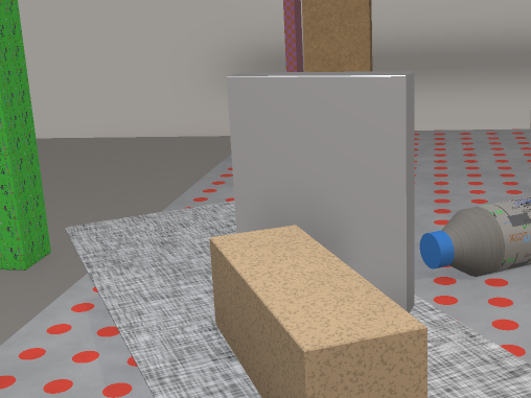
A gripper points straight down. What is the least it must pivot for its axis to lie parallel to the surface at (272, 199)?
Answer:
0 degrees
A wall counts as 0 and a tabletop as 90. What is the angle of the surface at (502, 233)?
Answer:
28 degrees
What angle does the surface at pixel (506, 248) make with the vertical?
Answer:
2 degrees
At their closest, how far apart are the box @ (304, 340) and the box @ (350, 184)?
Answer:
0.9 centimeters
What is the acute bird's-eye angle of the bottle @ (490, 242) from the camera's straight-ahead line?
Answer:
68 degrees
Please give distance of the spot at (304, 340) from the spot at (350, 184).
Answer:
19.6 centimeters
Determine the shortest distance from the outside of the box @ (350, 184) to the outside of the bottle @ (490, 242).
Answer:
4.2 centimeters
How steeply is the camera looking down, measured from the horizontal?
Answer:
15 degrees
